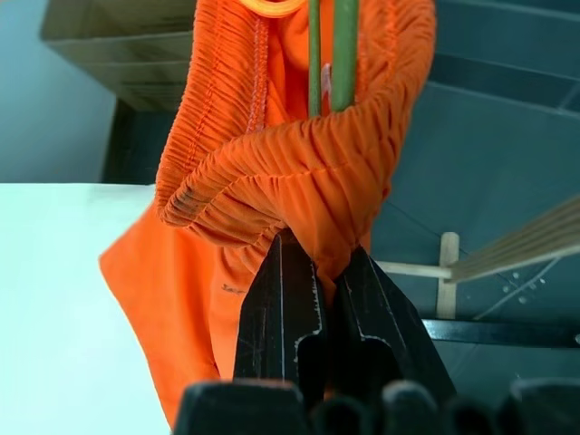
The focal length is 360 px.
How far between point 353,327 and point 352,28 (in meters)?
0.056

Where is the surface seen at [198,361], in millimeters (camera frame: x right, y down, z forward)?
(-41, 68, 167)

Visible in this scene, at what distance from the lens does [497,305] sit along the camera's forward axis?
31.71 inches

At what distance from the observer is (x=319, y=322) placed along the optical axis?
61 millimetres

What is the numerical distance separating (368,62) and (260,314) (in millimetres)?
61

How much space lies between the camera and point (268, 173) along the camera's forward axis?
0.073 m

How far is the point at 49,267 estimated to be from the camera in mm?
360

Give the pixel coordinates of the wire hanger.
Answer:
(343, 54)

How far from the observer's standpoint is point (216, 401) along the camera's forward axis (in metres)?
0.048

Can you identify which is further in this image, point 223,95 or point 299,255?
point 223,95

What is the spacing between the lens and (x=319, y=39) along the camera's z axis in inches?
4.91

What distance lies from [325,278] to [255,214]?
0.032 m

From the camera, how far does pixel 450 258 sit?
917 millimetres

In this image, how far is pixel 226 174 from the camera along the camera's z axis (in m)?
0.086

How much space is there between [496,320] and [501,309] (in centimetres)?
2.7

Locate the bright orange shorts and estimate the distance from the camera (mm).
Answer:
(271, 163), 71 mm

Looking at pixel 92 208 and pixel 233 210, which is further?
pixel 92 208

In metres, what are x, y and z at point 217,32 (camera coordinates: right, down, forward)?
(-0.028, -0.077, 0.148)

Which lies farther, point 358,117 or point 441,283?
point 441,283
